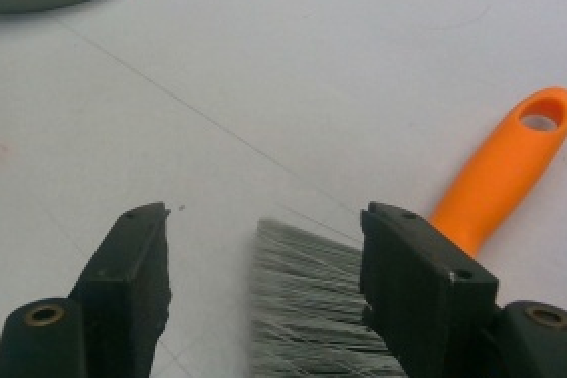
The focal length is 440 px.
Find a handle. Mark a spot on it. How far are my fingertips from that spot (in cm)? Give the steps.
Where the fingertips would meet: pixel (261, 238), depth ≈ 11.2 cm
Handle: pixel (507, 165), depth ≈ 17.3 cm
Forward = object depth − fingertip depth = 17.3 − 11.2 = 6.1 cm
Right of the fingertips ≈ 10.3 cm
Down from the fingertips ≈ -2.5 cm
Distance = √(forward² + right² + down²) = √(6.1² + 10.3² + (-2.5)²) = 12.2 cm
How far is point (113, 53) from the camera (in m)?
0.275
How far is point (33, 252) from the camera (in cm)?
18.9
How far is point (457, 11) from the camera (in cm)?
26.2
